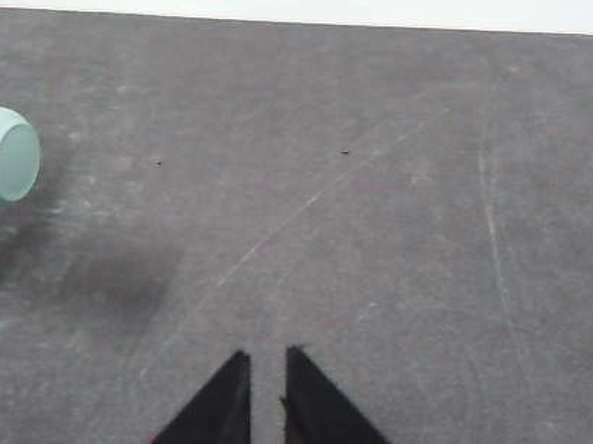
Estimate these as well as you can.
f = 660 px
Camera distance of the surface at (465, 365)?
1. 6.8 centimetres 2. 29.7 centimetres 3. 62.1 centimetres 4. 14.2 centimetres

2

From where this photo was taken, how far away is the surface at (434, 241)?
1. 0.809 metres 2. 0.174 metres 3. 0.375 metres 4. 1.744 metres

3

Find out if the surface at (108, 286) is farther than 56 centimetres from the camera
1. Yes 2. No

2

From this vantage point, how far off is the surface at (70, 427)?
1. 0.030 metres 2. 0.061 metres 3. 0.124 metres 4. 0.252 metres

4

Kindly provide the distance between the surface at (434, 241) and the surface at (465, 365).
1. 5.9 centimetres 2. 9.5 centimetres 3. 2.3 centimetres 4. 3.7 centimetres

2

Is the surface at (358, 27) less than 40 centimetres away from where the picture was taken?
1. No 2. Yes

1

